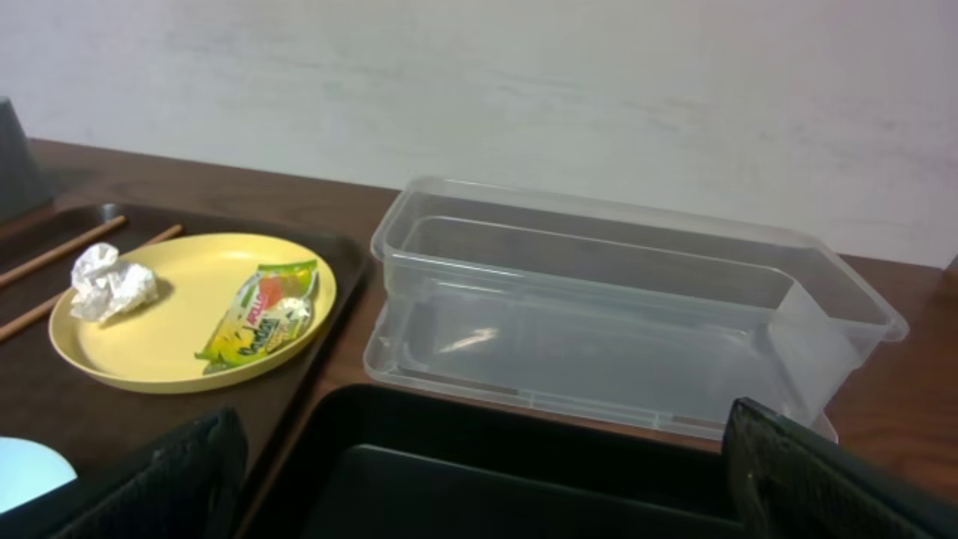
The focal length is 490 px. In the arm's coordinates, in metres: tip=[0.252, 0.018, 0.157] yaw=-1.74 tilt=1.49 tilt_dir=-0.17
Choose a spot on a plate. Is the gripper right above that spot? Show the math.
Plate: at (135, 351)
Going straight down, the gripper lands: below the image
Offset right in the image ≈ -0.217 m
Offset up in the image ≈ 0.187 m
Image right, in the arm's axes = (cos(yaw), sin(yaw)) = (cos(-1.74), sin(-1.74)) = (-0.168, -0.986)
Image up, in the arm's axes = (-sin(yaw), cos(yaw)) = (0.986, -0.168)
Move = offset right × image right + offset up × image up = -0.217 × (-0.168, -0.986) + 0.187 × (0.986, -0.168) = (0.221, 0.183) m
New position = tip + move = (0.252, 0.018) + (0.221, 0.183) = (0.473, 0.201) m
Length of the move = √(0.221² + 0.183²) = 0.287 m
Lined up (within 0.02 m)? 0.287 ≥ 0.02, so no
